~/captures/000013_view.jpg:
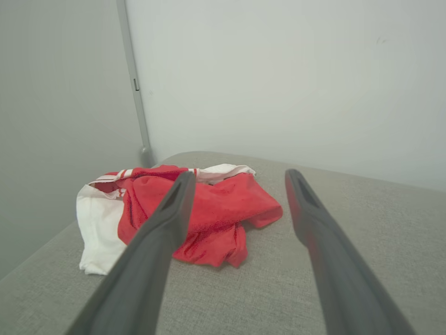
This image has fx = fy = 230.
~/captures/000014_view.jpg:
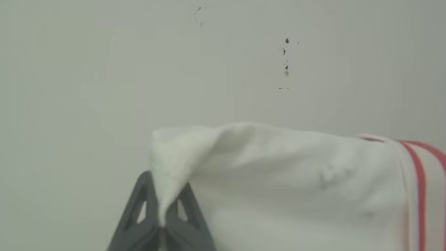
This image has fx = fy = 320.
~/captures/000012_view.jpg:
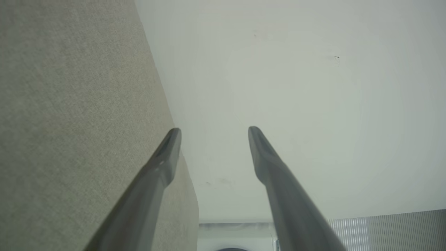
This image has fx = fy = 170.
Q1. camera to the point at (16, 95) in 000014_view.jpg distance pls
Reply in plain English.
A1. 32.2 centimetres or so.

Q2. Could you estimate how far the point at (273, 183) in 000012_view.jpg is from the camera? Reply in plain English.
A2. Close to 7.2 centimetres.

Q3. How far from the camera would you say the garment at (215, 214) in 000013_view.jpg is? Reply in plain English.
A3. I'd say 26.3 centimetres.

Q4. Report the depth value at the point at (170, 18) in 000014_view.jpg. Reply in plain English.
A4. 37.6 centimetres from the camera.

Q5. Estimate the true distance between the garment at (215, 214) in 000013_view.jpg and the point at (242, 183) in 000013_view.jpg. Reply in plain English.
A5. Just about 8.3 centimetres.

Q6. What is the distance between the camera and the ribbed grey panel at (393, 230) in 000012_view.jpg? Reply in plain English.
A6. It's 102.3 centimetres away.

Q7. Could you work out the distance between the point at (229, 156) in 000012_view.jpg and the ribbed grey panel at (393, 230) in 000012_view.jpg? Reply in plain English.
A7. Around 123.1 centimetres, point to point.

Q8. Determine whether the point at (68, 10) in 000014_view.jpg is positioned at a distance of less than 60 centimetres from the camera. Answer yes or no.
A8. yes

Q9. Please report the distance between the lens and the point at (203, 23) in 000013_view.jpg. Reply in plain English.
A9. About 58.3 centimetres from the camera.

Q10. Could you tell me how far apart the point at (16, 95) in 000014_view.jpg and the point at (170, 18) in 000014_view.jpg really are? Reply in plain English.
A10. Around 19.2 centimetres.

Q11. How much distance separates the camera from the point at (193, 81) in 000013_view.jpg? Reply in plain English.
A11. That's 67.0 centimetres.

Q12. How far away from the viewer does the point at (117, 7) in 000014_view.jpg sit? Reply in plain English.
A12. About 35.4 centimetres.

